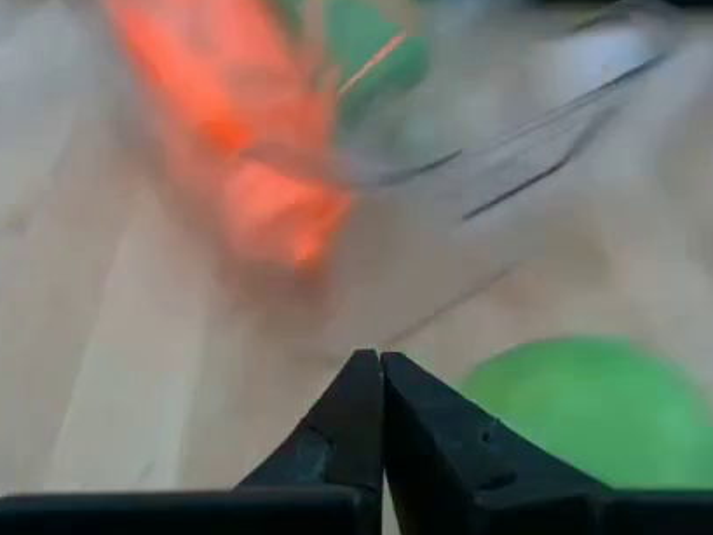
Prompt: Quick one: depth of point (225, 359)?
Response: about 0.226m

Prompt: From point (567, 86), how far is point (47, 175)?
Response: about 0.325m

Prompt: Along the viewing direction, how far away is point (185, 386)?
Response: about 0.217m

